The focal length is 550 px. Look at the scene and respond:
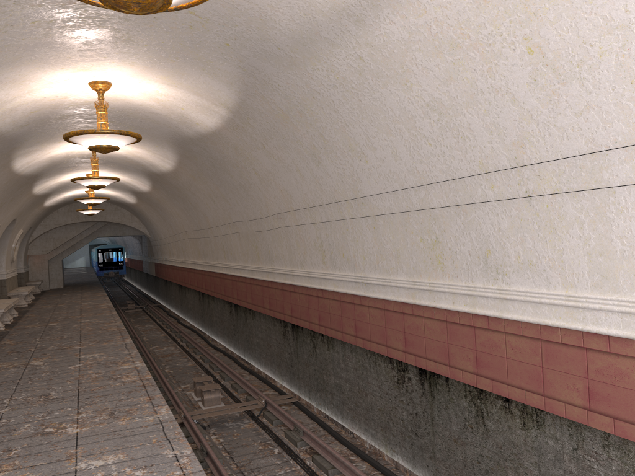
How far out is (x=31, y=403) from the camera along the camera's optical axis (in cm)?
640

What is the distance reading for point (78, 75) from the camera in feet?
23.1

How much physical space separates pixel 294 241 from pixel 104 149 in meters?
3.17

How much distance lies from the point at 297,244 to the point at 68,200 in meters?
17.4

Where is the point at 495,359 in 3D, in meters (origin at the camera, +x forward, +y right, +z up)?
(4.75, 1.53, -1.05)

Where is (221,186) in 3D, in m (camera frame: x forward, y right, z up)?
(11.15, -1.94, 1.04)

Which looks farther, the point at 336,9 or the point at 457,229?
the point at 457,229

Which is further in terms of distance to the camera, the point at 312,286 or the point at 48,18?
the point at 312,286

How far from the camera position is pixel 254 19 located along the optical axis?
5.03 m

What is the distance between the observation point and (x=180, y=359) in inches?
549

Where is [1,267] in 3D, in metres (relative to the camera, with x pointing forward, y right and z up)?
(18.04, -10.36, -0.97)

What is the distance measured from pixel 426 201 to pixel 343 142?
1.30 metres

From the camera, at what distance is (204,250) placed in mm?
15595

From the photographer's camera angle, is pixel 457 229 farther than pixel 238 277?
No

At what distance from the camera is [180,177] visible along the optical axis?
42.7ft

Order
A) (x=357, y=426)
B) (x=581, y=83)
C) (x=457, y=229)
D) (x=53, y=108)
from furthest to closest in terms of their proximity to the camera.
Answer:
(x=53, y=108)
(x=357, y=426)
(x=457, y=229)
(x=581, y=83)

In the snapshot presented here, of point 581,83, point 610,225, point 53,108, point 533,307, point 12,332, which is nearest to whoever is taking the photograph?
point 581,83

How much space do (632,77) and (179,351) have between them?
13745 mm

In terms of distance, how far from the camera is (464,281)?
5.06 meters

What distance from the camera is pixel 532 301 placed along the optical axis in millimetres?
4268

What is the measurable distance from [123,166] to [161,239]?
8.95m

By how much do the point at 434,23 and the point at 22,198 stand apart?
1440 centimetres

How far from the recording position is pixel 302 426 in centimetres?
743
